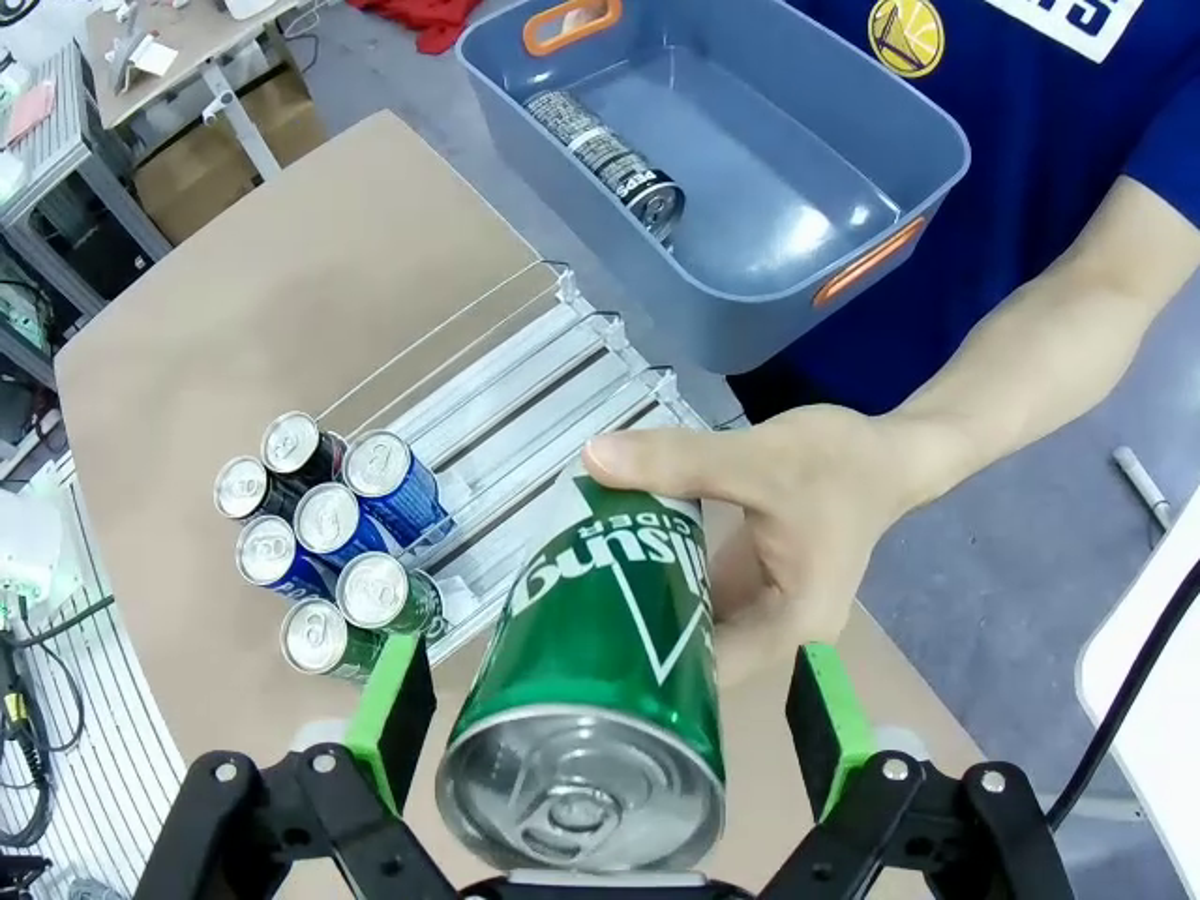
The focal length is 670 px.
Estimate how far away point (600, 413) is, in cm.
61.4
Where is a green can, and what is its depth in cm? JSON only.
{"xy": [572, 735], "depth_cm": 12.8}
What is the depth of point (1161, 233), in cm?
28.6
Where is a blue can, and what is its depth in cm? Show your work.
Location: (394, 486)
Edges: (371, 512), (424, 467)
Span in the image = sqrt((424 - 371)^2 + (512 - 467)^2) = 70 px
True span ≈ 5.1 cm
Depth = focal length * true span / span in the image = 670 * 5.1 / 70 = 48.8 cm
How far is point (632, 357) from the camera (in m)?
0.632
